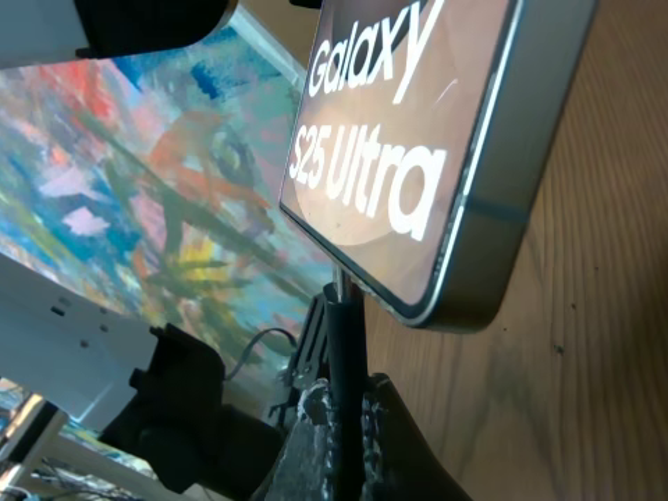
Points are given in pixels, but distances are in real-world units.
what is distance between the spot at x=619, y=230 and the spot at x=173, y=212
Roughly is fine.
98 cm
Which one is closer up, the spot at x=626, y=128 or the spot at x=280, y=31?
the spot at x=626, y=128
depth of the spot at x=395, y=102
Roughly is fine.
6 cm
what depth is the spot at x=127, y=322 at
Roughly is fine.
32 cm
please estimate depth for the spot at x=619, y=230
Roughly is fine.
30 cm
